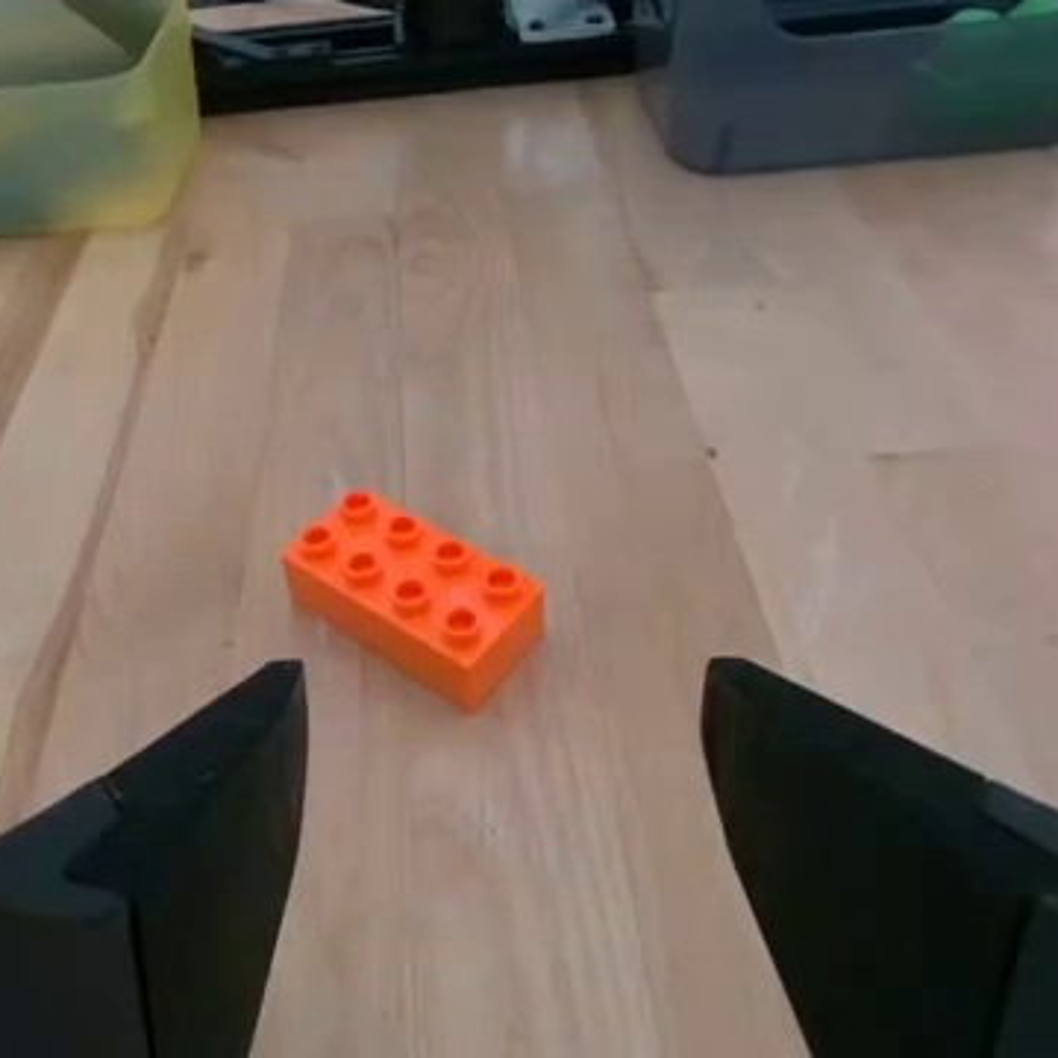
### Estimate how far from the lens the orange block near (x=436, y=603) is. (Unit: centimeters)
23.1 cm

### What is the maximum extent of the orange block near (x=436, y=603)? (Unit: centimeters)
6.5 cm

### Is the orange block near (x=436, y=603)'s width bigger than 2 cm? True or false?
true

